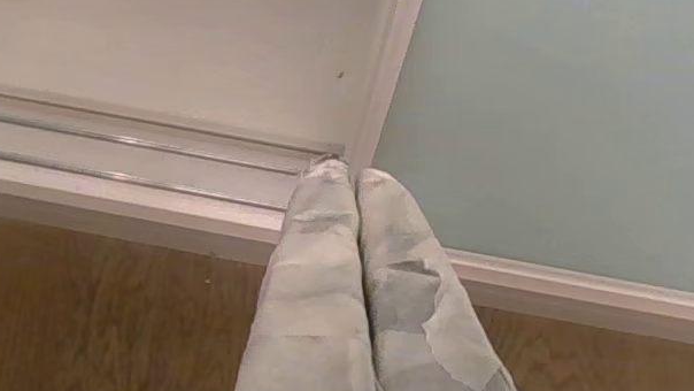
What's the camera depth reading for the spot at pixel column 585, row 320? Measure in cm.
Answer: 78.0cm
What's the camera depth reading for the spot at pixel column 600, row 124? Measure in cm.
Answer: 51.2cm
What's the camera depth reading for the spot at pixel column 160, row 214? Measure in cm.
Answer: 70.9cm
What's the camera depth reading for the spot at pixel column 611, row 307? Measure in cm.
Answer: 75.3cm
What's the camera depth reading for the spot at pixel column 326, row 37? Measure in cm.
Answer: 80.1cm
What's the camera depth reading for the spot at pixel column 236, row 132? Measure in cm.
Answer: 73.7cm
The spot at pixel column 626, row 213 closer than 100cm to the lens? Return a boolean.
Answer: true
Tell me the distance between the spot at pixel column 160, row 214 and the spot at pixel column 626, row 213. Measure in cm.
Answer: 41.6cm
